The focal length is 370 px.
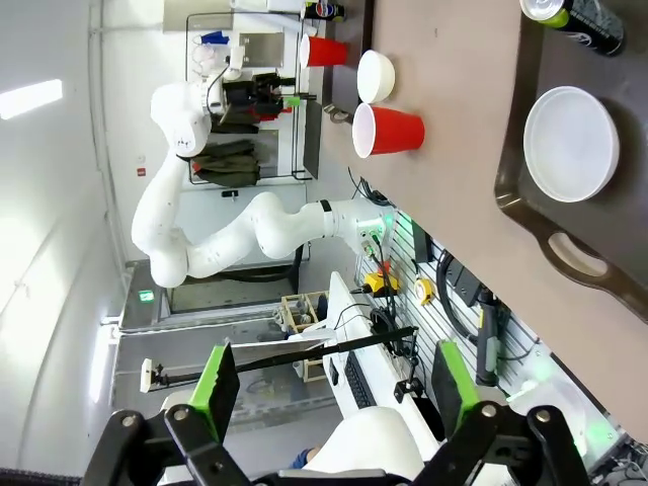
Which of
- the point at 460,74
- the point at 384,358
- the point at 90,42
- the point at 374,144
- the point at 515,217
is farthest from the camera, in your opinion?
the point at 90,42

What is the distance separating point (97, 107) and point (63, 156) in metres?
0.869

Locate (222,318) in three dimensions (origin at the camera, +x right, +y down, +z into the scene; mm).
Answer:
(-1276, 807, 4215)

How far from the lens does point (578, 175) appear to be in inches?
12.51

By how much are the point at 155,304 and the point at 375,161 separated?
4106mm

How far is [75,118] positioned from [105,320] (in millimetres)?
2128

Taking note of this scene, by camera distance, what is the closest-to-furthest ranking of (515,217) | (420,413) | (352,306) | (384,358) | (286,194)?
(515,217) < (420,413) < (384,358) < (352,306) < (286,194)

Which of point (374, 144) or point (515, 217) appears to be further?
point (374, 144)

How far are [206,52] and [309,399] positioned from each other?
143.58 inches

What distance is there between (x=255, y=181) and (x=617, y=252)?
4.133m

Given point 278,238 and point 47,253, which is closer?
point 278,238

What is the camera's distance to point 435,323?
0.910 m

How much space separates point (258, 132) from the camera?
4010mm

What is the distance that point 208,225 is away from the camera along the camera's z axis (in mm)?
4553

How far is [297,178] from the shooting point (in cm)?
440.1

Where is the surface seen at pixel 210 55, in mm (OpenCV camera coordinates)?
(-1244, -2049, 3331)

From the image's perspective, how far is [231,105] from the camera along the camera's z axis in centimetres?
74.2

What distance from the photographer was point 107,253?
366.1 centimetres

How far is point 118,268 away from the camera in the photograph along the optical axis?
3.938 meters

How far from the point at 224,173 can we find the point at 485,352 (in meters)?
3.918

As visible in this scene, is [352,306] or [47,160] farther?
[47,160]

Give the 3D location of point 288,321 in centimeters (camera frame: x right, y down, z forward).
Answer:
(-39.6, 68.2, 349.2)

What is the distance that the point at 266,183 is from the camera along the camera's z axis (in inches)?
172.76
